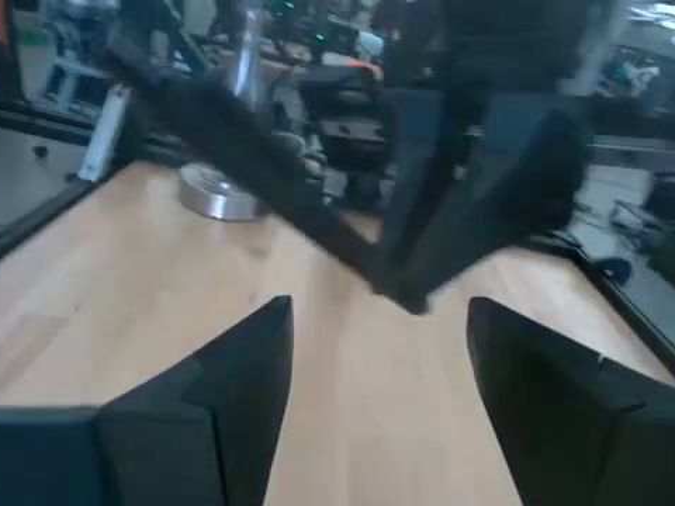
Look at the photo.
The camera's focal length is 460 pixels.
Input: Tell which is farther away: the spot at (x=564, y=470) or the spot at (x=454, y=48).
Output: The spot at (x=454, y=48)
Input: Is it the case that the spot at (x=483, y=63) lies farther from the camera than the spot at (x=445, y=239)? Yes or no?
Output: Yes
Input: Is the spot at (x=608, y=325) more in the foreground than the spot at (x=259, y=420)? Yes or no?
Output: No
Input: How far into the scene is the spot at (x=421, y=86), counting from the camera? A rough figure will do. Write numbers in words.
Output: Eighteen centimetres
